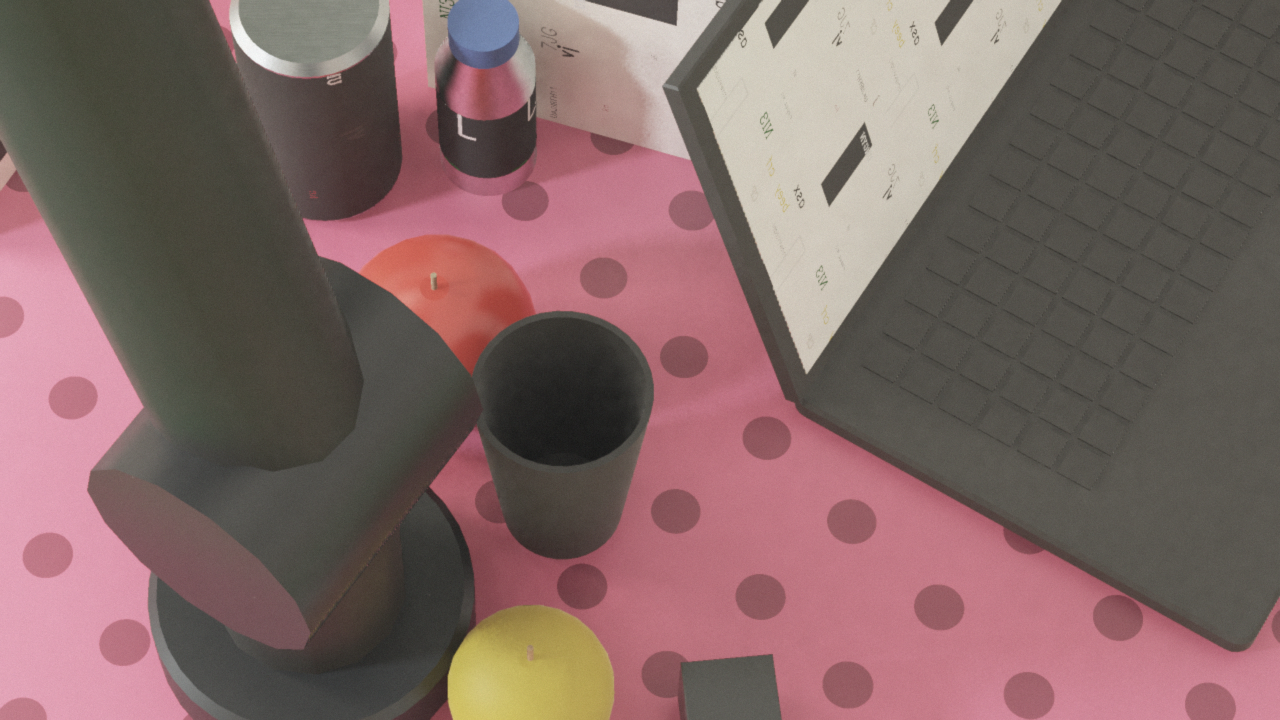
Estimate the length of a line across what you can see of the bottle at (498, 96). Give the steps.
True span ≈ 4.2 cm
Edge pixels: (436, 98), (535, 96)
Apparent span = √((535 - 436)² + (98 - 96)²) = 99 px
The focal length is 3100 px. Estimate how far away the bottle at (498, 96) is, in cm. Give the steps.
Distance = focal length × true span / apparent span = 3100 × 4.2 / 99 = 131.5 cm
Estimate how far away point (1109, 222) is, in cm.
136.3
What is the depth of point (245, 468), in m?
1.082
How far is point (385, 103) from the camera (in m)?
1.314
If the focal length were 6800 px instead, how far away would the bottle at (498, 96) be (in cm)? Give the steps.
Distance = focal length × true span / apparent span = 6800 × 4.2 / 99 = 288.5 cm
